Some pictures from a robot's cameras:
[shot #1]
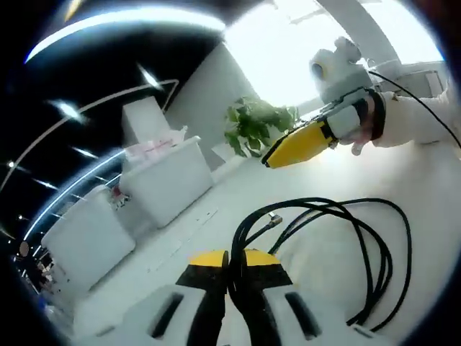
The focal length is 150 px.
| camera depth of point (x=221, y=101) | 2586 mm |
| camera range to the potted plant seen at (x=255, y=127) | 709 mm |
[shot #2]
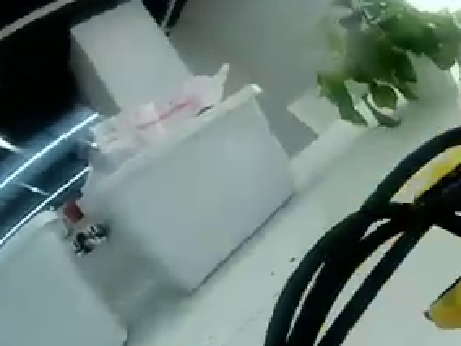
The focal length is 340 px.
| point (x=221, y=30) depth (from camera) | 3418 mm |
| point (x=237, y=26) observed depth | 3200 mm |
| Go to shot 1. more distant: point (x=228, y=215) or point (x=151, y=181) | point (x=151, y=181) |
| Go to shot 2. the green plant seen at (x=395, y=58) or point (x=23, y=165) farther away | point (x=23, y=165) |
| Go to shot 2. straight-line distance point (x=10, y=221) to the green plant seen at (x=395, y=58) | 5216 mm |
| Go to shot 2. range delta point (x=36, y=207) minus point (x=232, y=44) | 1132 mm |
